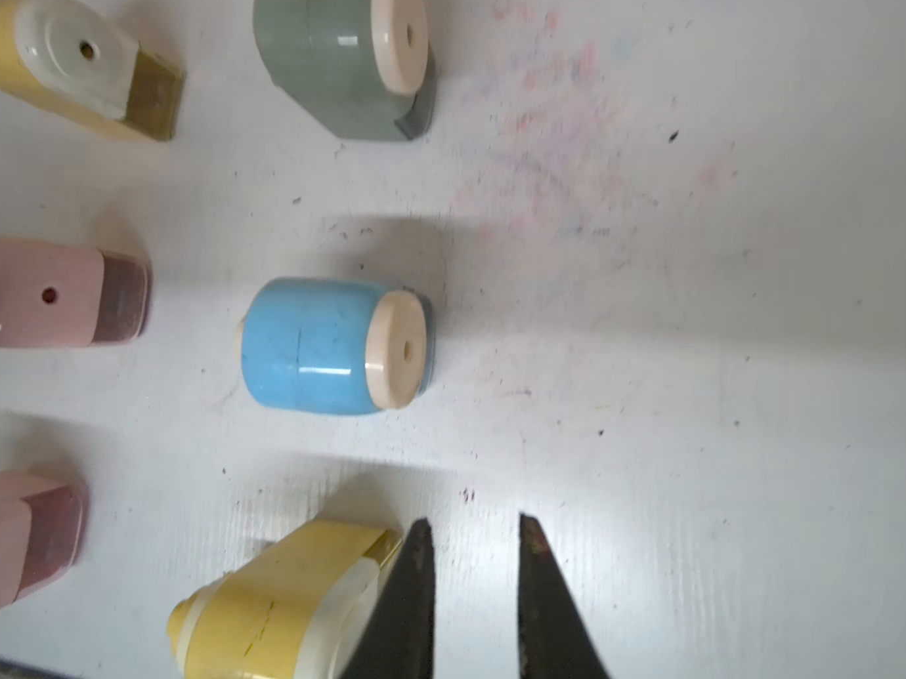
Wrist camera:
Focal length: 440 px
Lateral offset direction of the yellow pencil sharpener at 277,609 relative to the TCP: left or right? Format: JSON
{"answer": "left"}

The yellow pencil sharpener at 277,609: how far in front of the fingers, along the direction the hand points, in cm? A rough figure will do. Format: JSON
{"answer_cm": 4}

